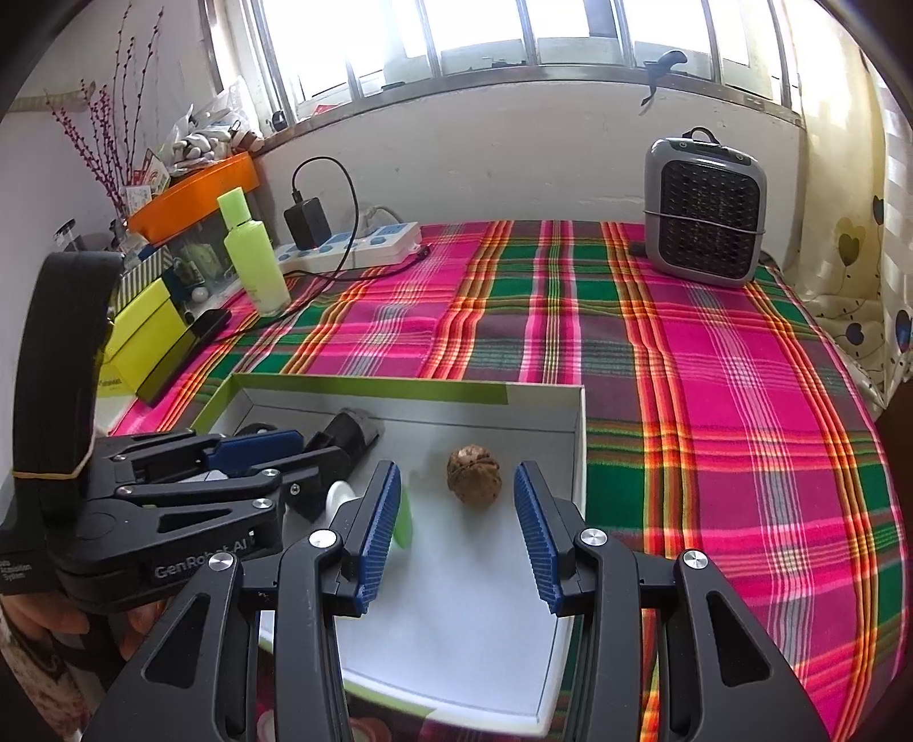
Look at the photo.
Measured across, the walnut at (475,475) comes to 23 millimeters.
